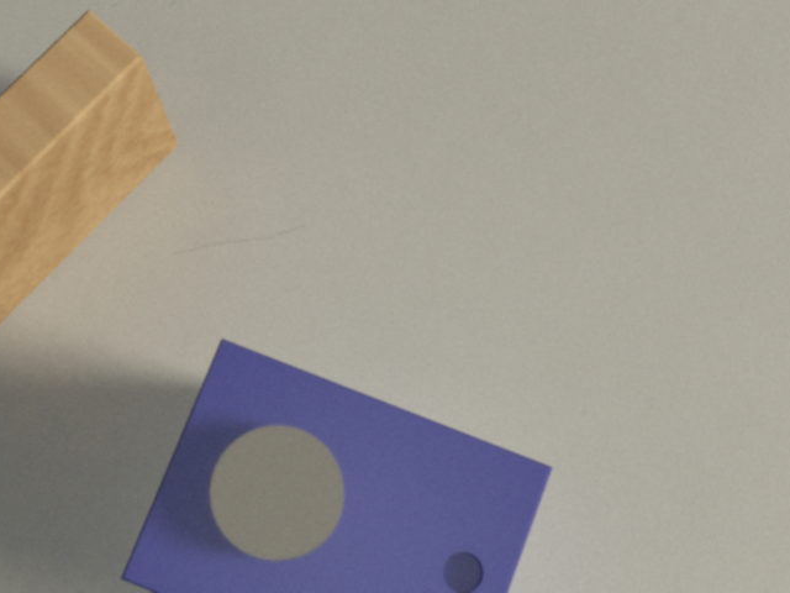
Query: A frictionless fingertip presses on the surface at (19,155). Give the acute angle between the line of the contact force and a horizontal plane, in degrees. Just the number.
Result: 90
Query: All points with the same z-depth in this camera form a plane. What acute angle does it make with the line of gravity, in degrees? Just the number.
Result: 78
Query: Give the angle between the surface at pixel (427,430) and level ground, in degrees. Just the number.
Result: 0
